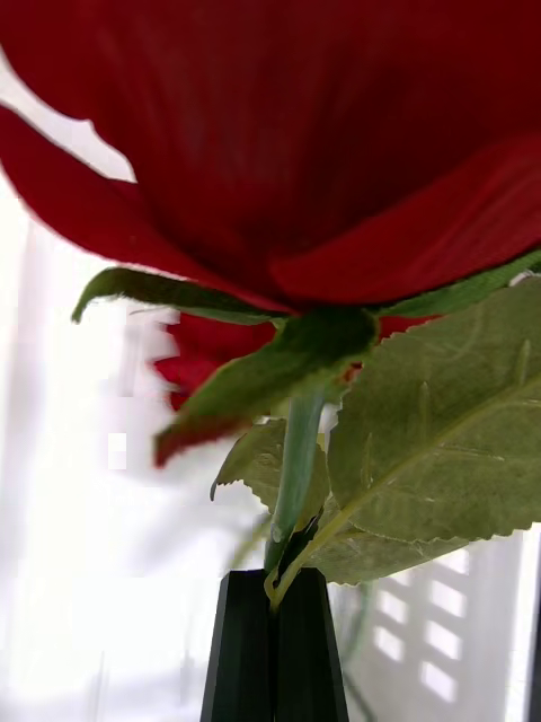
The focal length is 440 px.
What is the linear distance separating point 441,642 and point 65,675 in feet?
0.684

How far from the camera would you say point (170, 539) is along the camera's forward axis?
0.249 metres

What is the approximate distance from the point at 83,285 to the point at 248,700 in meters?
0.200

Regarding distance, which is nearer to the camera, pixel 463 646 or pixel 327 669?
pixel 327 669

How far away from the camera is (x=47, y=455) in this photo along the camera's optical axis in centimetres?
22.0

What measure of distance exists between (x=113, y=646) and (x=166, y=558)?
52mm

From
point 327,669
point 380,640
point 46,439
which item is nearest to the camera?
point 327,669

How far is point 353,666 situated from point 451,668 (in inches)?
3.24

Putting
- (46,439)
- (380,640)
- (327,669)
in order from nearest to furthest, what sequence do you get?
(327,669)
(46,439)
(380,640)

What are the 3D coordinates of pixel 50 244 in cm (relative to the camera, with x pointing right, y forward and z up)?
(-10.6, 21.8, 5.9)

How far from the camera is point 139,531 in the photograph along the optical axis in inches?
9.47

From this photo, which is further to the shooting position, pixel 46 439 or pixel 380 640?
pixel 380 640

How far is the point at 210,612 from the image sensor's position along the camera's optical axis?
10.23 inches

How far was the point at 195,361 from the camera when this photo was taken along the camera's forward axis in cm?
22.4

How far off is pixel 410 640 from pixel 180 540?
0.520 ft

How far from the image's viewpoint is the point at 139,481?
240mm

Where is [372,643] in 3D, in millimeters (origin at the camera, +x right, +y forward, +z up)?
(73, 298, -191)

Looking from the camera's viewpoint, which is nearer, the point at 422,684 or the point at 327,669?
the point at 327,669

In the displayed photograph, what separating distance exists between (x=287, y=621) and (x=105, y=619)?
0.640 feet

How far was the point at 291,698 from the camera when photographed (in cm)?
7.3

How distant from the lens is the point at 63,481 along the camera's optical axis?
223 mm

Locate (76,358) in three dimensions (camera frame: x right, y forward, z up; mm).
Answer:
(-96, 224, 2)

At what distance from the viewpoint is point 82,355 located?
22.6 cm
